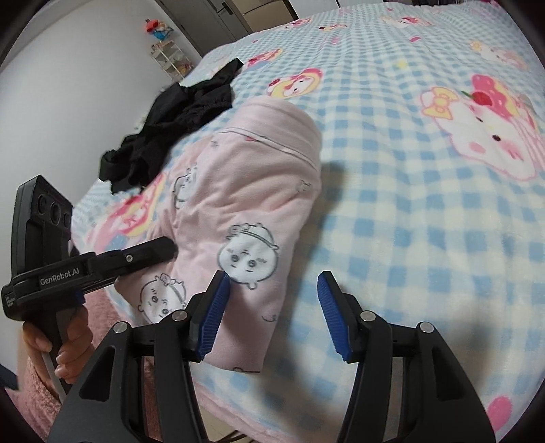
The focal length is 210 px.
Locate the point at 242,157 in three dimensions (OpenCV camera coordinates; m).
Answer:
(-0.019, -0.041, 0.130)

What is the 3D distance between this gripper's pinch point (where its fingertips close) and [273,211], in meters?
0.04

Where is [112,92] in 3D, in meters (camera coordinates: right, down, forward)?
(-1.626, -1.324, 1.367)

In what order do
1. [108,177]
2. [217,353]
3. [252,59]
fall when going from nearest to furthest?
[217,353] < [108,177] < [252,59]

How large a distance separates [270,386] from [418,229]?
0.472ft

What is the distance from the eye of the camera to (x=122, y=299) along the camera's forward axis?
0.700 feet

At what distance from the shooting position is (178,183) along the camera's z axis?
15.3cm

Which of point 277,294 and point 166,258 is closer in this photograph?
point 277,294

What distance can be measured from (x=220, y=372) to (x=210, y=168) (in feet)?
0.50

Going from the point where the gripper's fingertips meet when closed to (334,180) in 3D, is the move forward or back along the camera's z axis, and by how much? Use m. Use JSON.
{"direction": "forward", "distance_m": 0.037}

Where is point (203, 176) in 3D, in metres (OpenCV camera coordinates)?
(-0.046, -0.031, 0.134)

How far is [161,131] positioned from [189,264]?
13.61 inches

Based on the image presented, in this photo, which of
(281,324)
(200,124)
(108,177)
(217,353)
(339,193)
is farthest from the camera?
(108,177)

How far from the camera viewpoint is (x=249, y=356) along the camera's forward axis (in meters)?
0.11

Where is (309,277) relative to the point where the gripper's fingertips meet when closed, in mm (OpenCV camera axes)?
(25, 1, 8)

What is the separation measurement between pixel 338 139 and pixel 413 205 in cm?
10.0

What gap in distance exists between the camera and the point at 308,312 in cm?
12.5

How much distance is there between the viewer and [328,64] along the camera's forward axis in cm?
29.1

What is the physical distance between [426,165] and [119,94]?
250.1 cm

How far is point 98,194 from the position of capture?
52.3cm

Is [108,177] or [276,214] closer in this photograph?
[276,214]

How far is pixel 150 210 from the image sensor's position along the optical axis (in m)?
0.27

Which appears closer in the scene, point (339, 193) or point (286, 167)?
point (286, 167)

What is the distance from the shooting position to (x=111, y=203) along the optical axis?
384 mm

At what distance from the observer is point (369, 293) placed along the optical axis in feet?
0.37

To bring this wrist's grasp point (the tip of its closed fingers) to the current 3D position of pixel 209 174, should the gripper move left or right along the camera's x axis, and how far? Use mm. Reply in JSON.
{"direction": "left", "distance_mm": 42}

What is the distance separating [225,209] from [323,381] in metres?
0.13
